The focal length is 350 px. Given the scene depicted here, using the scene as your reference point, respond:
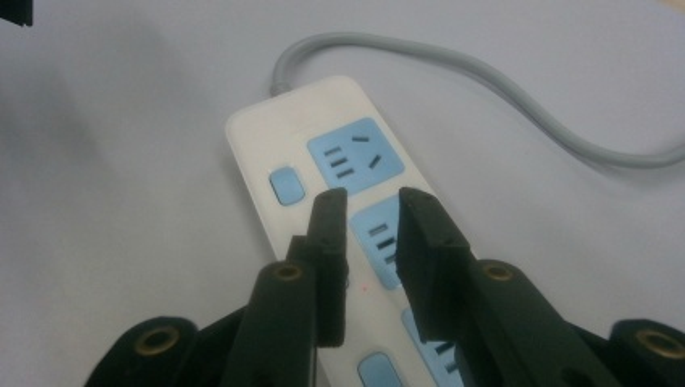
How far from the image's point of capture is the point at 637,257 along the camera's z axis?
0.16 meters

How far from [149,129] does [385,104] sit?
0.14 meters

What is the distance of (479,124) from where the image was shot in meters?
0.20

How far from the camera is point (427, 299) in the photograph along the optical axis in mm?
77

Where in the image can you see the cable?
(485, 81)

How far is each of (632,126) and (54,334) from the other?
31.1 centimetres

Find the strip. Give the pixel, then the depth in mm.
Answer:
(267, 137), 163 mm

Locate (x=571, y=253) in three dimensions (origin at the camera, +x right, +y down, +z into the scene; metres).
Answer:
(0.109, 0.029, 0.166)

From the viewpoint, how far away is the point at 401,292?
0.422 feet

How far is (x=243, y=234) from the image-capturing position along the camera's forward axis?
0.561ft

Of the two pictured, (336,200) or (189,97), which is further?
(189,97)

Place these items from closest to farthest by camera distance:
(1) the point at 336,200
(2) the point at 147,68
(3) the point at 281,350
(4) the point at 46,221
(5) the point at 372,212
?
(3) the point at 281,350
(1) the point at 336,200
(5) the point at 372,212
(4) the point at 46,221
(2) the point at 147,68

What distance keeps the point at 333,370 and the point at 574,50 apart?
243mm

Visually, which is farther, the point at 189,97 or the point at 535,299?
the point at 189,97

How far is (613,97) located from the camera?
0.21m

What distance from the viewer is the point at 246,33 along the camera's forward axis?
237mm

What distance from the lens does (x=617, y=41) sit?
0.758ft

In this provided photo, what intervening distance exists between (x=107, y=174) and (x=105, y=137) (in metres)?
0.03

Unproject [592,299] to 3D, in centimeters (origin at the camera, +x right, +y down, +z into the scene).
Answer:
(11.2, 4.7, 15.6)
